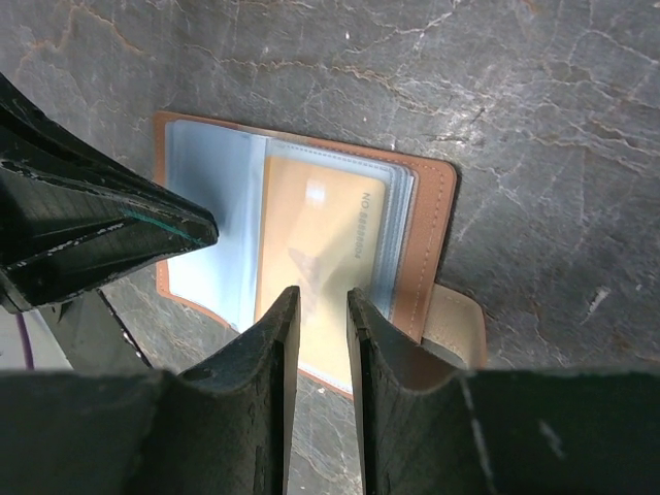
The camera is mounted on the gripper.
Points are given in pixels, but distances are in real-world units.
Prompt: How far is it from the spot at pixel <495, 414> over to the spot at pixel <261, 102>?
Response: 16 cm

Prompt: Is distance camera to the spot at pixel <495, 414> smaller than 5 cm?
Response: yes

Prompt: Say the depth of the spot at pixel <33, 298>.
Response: 16 cm

